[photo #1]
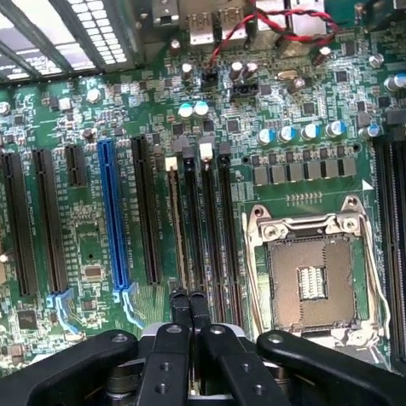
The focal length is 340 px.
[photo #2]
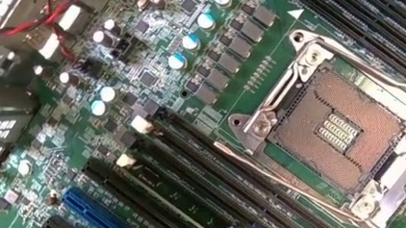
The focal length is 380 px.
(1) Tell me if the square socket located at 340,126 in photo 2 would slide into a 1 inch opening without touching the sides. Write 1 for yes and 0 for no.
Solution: 0
